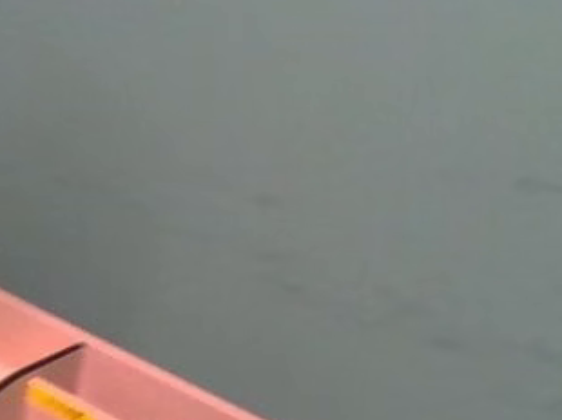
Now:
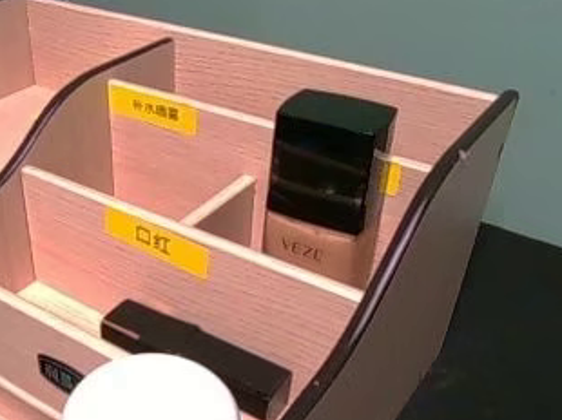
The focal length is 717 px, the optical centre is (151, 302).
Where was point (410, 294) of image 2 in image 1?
out of view
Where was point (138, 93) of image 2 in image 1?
[53, 392]
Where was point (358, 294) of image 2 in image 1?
out of view
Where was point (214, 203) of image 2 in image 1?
out of view
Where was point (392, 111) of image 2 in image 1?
out of view
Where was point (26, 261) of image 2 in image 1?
out of view
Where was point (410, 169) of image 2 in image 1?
out of view
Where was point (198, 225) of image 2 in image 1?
out of view
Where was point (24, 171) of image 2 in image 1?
out of view
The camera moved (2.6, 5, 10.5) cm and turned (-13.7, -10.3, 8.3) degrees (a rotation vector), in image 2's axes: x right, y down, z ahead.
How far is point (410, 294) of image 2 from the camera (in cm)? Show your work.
Match in image 1: out of view, so can't triangulate
Depth ≈ 25.2 cm
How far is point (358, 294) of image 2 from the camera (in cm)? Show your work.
Match in image 1: out of view, so can't triangulate
Depth ≈ 23.2 cm
